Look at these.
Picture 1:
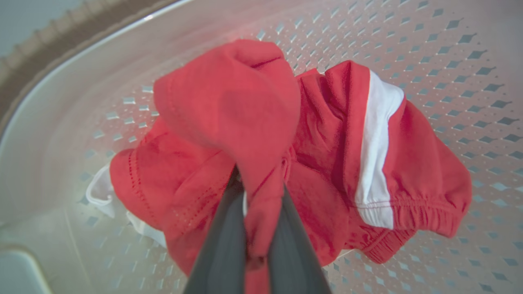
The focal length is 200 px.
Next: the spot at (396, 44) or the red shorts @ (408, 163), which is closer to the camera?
The closer one is the red shorts @ (408, 163).
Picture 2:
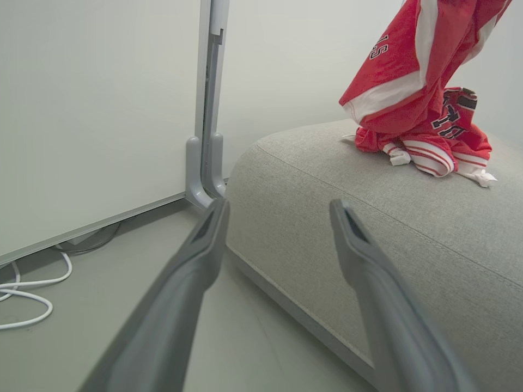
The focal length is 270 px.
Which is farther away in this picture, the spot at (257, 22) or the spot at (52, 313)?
The spot at (257, 22), I'd say.
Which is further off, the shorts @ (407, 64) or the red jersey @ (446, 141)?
It would be the red jersey.
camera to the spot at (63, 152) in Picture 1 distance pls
Roughly 3.7 inches.
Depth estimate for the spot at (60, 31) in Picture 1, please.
The spot at (60, 31) in Picture 1 sits about 2.6 inches away.
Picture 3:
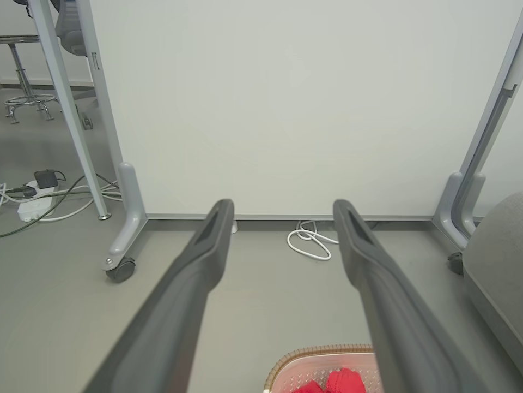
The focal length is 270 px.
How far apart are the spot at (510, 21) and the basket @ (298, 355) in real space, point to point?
Estimated: 33.2 inches.
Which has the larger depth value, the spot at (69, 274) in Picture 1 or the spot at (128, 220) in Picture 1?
The spot at (128, 220) in Picture 1.
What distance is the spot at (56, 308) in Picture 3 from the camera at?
Estimated at 25.5 inches.
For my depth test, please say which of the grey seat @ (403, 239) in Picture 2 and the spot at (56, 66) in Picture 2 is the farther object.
The farther one is the spot at (56, 66) in Picture 2.
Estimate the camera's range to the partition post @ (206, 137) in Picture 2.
Somewhere near 29.4 inches.
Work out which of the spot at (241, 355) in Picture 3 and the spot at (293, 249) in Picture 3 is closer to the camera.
The spot at (241, 355) in Picture 3 is closer.
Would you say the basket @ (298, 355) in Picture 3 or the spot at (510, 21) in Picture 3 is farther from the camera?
the spot at (510, 21) in Picture 3
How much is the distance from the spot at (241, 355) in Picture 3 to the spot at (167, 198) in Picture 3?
Estimated: 18.2 inches.
